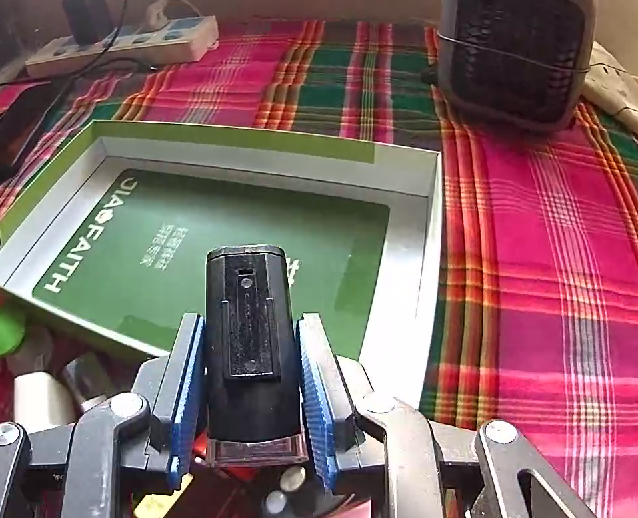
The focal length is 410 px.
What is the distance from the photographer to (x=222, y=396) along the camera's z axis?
0.336 ft

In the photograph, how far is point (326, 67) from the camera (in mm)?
351

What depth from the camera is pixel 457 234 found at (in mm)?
229

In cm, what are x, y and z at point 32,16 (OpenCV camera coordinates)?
(-43.6, -38.0, 44.1)

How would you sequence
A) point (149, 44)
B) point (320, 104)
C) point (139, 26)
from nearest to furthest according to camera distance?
1. point (320, 104)
2. point (149, 44)
3. point (139, 26)

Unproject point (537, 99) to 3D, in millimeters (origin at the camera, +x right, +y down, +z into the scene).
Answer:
(165, -110, 255)

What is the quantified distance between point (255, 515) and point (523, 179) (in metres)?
0.253

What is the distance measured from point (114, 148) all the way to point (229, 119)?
9.3cm

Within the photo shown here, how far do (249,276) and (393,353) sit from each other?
95 millimetres

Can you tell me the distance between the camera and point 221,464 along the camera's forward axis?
0.323ft

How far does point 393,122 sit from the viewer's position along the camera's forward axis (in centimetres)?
29.3

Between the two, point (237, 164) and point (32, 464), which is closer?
point (32, 464)

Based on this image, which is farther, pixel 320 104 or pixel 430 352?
pixel 320 104

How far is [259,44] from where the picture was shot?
0.389m

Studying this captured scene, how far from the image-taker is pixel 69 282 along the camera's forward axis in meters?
0.206

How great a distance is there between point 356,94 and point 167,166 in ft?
0.531

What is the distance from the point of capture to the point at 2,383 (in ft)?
0.555

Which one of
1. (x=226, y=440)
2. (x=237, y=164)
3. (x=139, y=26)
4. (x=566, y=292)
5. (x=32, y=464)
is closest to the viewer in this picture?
(x=32, y=464)

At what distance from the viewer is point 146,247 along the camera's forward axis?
0.223m

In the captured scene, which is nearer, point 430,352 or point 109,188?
point 430,352

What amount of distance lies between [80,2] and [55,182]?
0.273m

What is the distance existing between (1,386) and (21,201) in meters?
0.116

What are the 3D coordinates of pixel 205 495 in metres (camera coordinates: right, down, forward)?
(-0.036, 0.085, 0.125)
